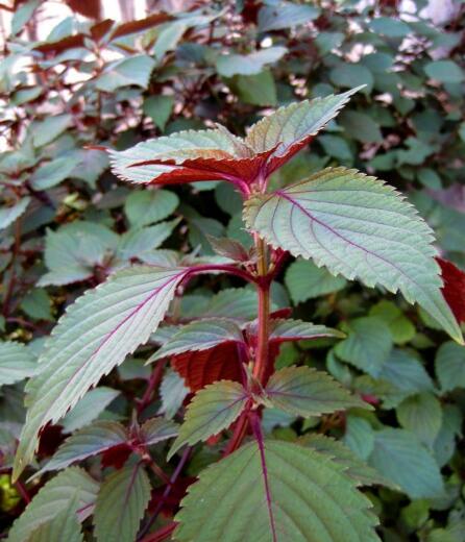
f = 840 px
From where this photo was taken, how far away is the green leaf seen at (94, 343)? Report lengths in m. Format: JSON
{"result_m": 0.352}

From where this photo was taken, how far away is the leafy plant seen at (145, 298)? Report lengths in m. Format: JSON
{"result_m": 0.367}

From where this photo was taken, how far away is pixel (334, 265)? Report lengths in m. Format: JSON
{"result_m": 0.324}

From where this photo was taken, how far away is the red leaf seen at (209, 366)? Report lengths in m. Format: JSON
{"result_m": 0.428}

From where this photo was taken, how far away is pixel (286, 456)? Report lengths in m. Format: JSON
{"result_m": 0.374}

